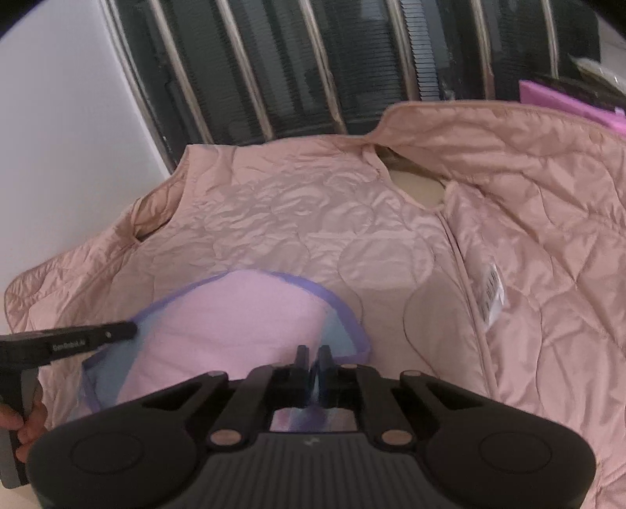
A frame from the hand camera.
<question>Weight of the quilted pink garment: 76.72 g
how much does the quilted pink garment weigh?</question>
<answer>76.72 g</answer>
<question>What's the z-distance of the point at (405, 215) from the camera? In inches, please. Just the number.</question>
<answer>11.3</answer>
<question>I need to know which is nearer the camera, the spread quilted pink vest located at (391, 243) or the point at (171, 178).</question>
<answer>spread quilted pink vest located at (391, 243)</answer>
<question>Report the depth value at the point located at (235, 313). In inches, please. Just the number.</question>
<answer>9.4</answer>
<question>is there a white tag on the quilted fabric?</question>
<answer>Yes, there's a white tag on the right part of it.</answer>
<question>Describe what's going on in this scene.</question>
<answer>A pale pink quilted vest is spread out flat, with a rounded pink and blue piece with a purple-blue edge lying on it. A black gripper reaches in from the bottom, and a hand holds another black device at the left. Behind the vest are a dark ribbed panel with metal bars and something bright pink at the upper right.</answer>
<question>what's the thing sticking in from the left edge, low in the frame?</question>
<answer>It's a black handheld tool or gripper arm with a hand around its grip.</answer>
<question>Estimate the camera's range to the point at (549, 231). In inches, please. Just the number.</question>
<answer>8.1</answer>
